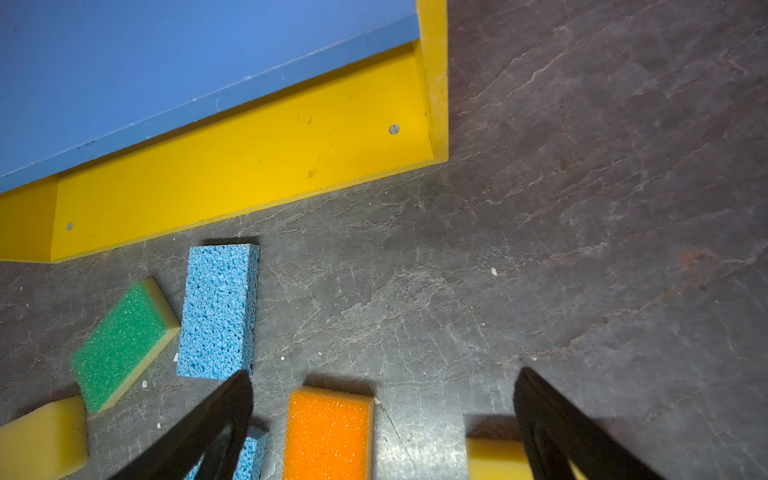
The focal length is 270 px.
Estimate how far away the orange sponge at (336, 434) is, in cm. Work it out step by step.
Real span ~ 7.1 cm
Edge pixels: (286, 432), (372, 436)
Apparent span = sqrt((372 - 286)**2 + (436 - 432)**2) = 86 px
Distance = focal length * real span / apparent span = 270 * 7.1 / 86 = 22.3 cm
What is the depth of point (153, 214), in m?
0.31
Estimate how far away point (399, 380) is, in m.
0.22
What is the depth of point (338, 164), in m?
0.26
